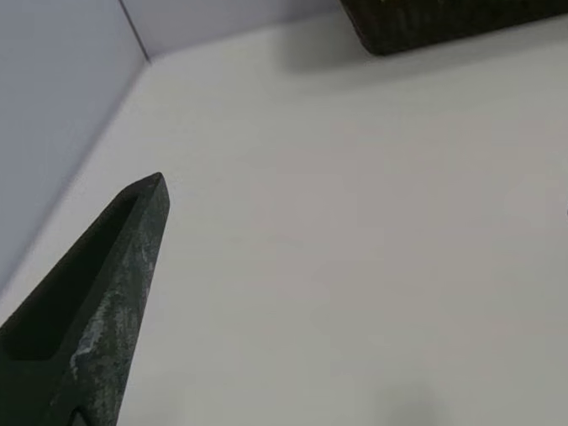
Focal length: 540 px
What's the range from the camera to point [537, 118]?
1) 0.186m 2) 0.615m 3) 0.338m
3
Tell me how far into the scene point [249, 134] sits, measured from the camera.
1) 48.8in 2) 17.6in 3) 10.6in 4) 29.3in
2
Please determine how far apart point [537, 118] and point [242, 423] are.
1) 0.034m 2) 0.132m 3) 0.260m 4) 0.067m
3
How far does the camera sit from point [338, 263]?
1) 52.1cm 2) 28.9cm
2
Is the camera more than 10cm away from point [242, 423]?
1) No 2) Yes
2
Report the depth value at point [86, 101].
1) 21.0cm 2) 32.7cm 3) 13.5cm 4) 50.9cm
4
